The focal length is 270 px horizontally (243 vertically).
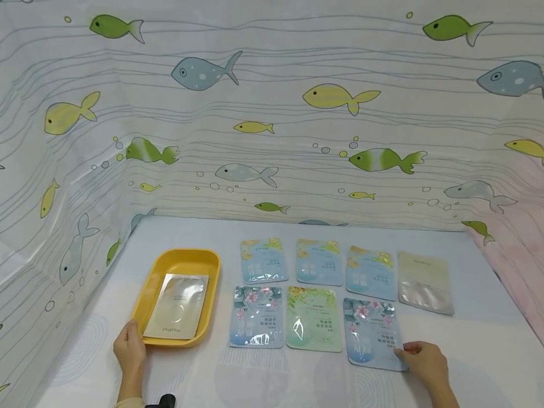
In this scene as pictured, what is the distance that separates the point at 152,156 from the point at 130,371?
49.5 cm

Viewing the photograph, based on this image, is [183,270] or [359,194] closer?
[183,270]

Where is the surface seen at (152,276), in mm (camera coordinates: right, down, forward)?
(-280, 190, 605)

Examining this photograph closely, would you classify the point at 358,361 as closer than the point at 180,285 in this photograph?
Yes

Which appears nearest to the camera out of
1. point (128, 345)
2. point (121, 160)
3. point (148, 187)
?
point (128, 345)

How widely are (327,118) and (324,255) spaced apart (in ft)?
1.287

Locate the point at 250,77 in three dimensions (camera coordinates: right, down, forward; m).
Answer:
(-0.044, -0.282, 0.532)

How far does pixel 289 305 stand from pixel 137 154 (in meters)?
0.550

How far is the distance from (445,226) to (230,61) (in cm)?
76.3

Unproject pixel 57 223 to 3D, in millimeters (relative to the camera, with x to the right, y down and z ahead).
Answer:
(-372, 37, 441)

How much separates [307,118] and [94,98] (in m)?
0.438

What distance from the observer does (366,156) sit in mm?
642

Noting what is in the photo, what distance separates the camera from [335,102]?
559 mm

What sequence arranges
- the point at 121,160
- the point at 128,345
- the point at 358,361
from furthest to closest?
the point at 121,160 > the point at 358,361 > the point at 128,345

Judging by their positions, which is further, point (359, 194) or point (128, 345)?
point (359, 194)

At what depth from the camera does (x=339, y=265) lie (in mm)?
709

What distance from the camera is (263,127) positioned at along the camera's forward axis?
604mm

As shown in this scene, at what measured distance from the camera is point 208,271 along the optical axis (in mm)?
671

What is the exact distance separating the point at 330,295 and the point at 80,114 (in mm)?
691

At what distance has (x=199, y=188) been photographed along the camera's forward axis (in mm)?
750

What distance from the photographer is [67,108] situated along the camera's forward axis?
1.537ft

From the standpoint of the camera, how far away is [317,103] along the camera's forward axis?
22.03 inches

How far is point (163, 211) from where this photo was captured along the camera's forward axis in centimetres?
83.1
